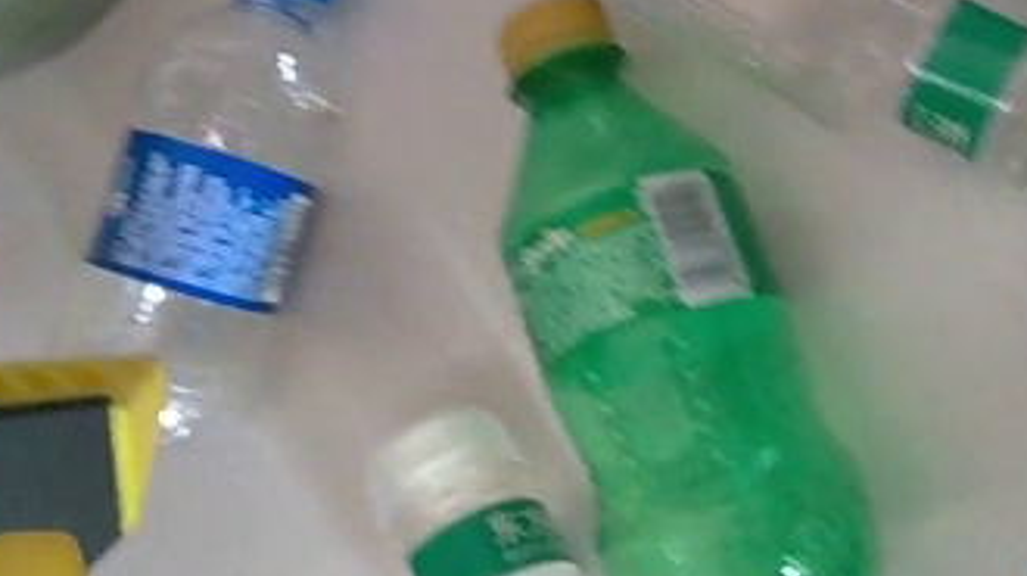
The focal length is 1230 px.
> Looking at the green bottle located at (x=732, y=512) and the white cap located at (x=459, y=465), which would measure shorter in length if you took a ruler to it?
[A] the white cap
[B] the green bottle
[A] the white cap
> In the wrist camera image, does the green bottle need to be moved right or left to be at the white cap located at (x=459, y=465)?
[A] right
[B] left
[B] left
